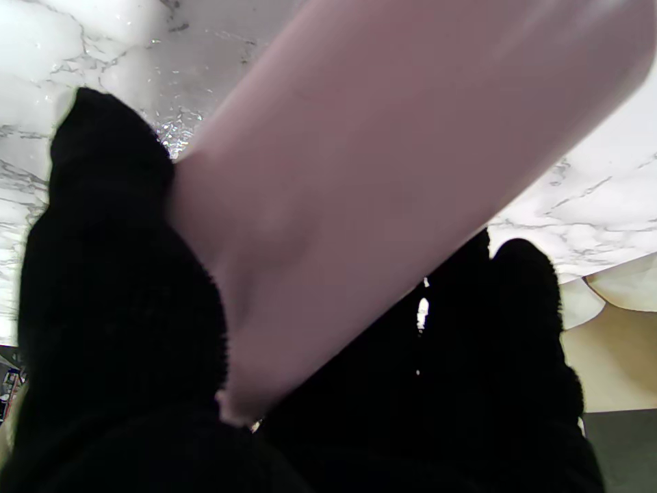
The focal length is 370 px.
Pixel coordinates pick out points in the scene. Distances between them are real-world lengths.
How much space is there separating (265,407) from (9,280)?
49.6cm

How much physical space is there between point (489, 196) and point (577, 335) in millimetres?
516

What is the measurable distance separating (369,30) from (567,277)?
0.390 metres

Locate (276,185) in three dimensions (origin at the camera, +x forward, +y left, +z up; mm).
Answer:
(88, 12, 14)

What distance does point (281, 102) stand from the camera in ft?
0.276

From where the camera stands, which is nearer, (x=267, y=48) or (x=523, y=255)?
(x=523, y=255)

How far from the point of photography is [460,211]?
9.2 centimetres

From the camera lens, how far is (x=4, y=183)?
0.289 metres

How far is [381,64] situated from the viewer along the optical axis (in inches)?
3.13

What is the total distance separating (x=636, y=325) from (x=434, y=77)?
1.730ft

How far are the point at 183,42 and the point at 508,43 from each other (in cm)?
15.6

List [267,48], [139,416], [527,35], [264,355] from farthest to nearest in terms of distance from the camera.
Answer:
1. [267,48]
2. [264,355]
3. [527,35]
4. [139,416]

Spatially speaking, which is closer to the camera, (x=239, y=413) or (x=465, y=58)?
(x=465, y=58)

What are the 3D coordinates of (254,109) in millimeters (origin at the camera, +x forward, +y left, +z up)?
(86, 16, 30)

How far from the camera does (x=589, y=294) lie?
1.566 feet

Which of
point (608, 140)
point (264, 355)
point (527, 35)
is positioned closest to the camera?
point (527, 35)

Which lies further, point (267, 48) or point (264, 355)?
point (267, 48)

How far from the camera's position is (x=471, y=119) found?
0.270 feet

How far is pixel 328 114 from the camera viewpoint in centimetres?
8.3

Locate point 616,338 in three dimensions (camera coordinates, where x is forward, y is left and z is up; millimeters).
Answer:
(446, -373, -119)

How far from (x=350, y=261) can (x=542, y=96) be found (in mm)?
58

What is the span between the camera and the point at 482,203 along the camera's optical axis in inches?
3.62

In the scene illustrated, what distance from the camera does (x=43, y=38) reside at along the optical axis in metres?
0.185
